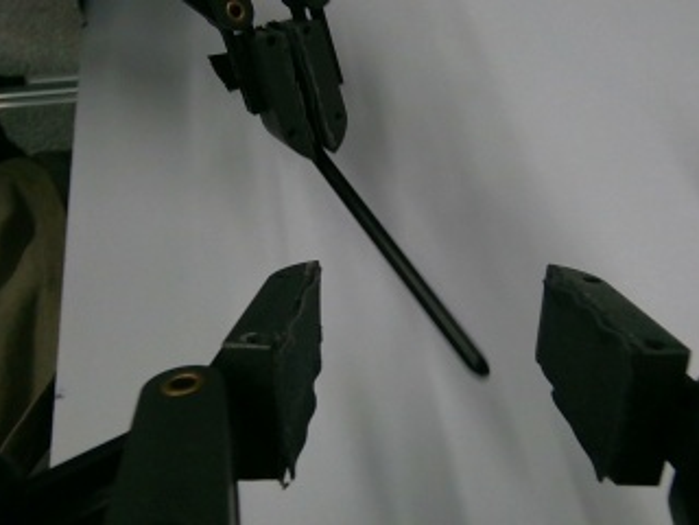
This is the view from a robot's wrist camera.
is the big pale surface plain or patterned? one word plain
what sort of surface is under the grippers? a smooth, whitish flat surface
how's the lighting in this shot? dim, with soft shadows
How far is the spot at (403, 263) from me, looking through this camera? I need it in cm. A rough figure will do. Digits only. 19
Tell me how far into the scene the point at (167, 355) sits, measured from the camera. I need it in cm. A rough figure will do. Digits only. 18
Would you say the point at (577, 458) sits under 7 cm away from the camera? No
